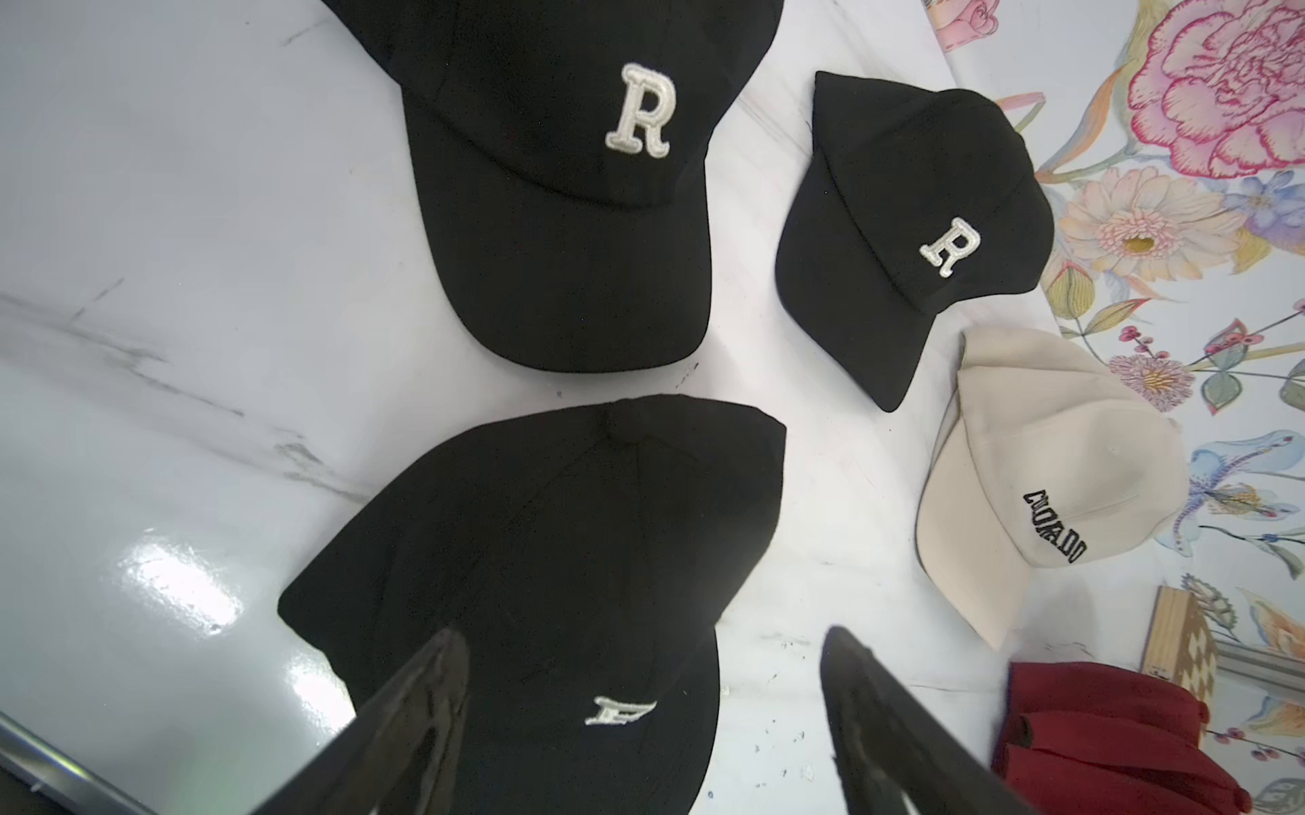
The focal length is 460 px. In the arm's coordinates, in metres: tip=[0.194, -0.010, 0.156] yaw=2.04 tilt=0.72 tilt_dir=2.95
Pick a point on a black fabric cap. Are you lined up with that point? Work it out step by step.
Black fabric cap: at (568, 236)
Spot straight below the gripper: (559, 577)
Gap right in the image ~ 0.023 m
Gap up in the image ~ 0.133 m
Image right, in the arm's axes = (cos(yaw), sin(yaw)) = (cos(2.04), sin(2.04)) = (-0.452, 0.892)
Image up, in the arm's axes = (-sin(yaw), cos(yaw)) = (-0.892, -0.452)
Move = gap right * image right + gap up * image up = 0.023 * (-0.452, 0.892) + 0.133 * (-0.892, -0.452) = (-0.129, -0.040) m
New position = tip + move = (0.194, -0.010) + (-0.129, -0.040) = (0.065, -0.050) m
Length of the move = sqrt((-0.129)**2 + (-0.040)**2) = 0.135 m
Lined up (within 0.02 m)? 0.135 >= 0.02, so no
